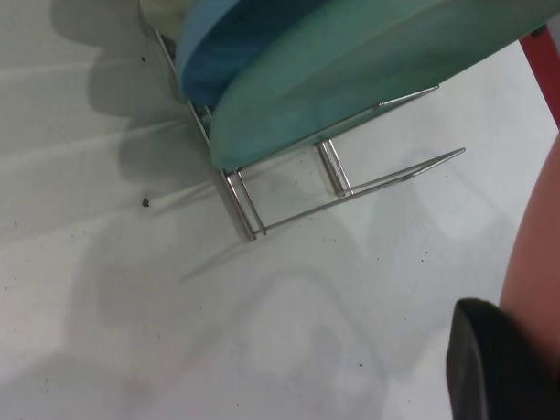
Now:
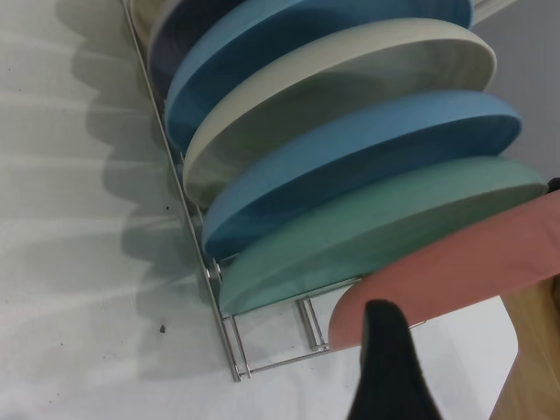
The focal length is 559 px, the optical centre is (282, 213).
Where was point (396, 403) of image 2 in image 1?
on the gripper
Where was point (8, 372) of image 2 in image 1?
out of view
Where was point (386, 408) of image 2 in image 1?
on the gripper
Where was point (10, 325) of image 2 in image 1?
out of view
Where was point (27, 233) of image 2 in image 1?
out of view
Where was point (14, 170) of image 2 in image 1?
out of view
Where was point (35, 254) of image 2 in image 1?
out of view
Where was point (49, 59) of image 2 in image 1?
out of view
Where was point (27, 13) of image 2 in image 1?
out of view
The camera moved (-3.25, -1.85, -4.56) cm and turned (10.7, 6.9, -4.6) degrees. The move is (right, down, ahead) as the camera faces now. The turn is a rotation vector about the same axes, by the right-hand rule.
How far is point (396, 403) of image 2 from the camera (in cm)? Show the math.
Same point in image 1: it moves with the camera, so can't triangulate
Depth ≈ 8.7 cm
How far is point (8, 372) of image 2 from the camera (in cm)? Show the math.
Same point in image 1: out of view, so can't triangulate
Depth ≈ 23.6 cm
